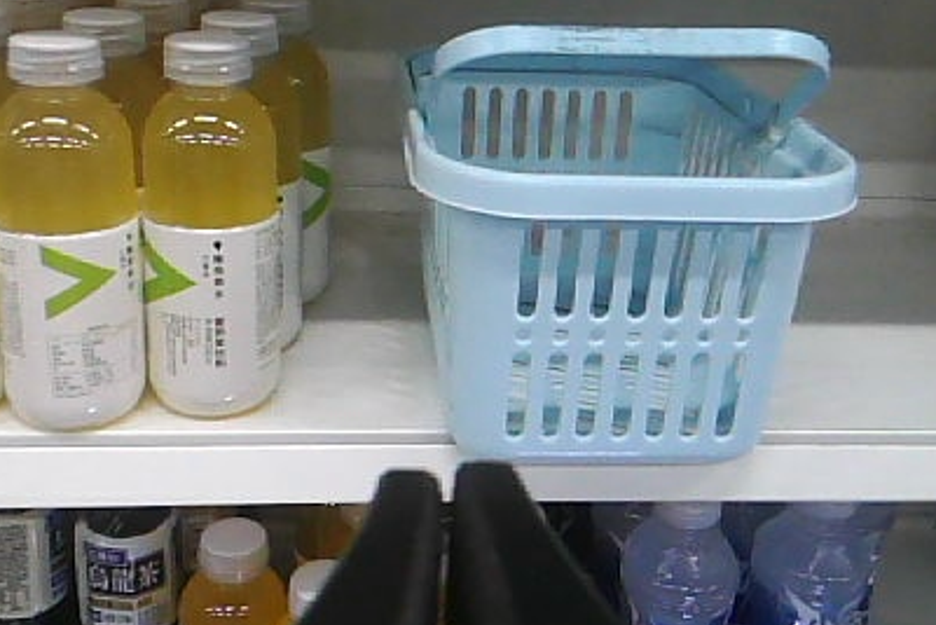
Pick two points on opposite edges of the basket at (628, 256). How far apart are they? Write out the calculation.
Actual size ≈ 20.1 cm
Edges: (626, 459), (632, 31)
Size in the image = √((632 − 626)² + (459 − 31)²) = 428 px
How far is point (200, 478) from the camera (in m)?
0.57
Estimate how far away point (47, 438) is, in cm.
56.3
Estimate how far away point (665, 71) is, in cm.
71.4
